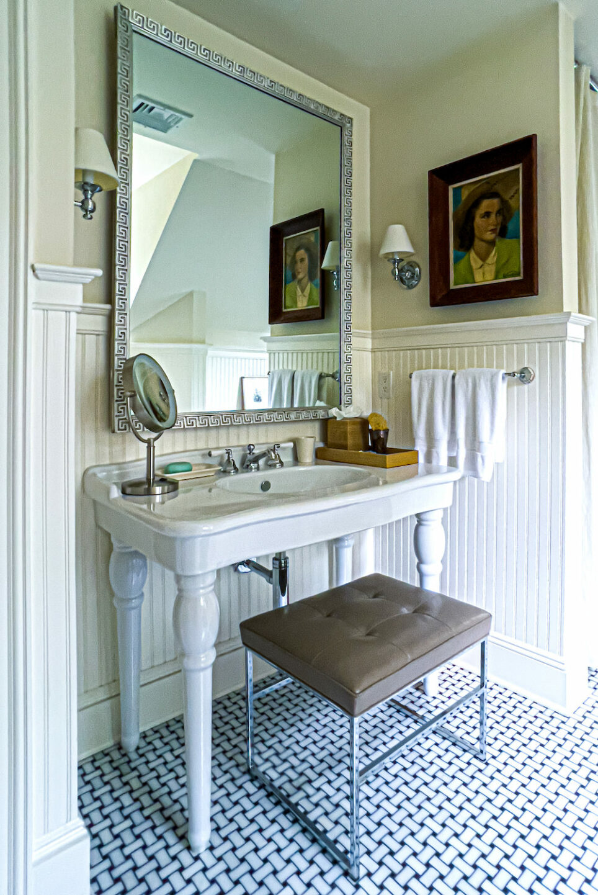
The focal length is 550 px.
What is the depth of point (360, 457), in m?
1.845
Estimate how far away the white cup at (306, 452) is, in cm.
196.9
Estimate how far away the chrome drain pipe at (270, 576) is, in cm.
173.5
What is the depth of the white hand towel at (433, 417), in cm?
204.1
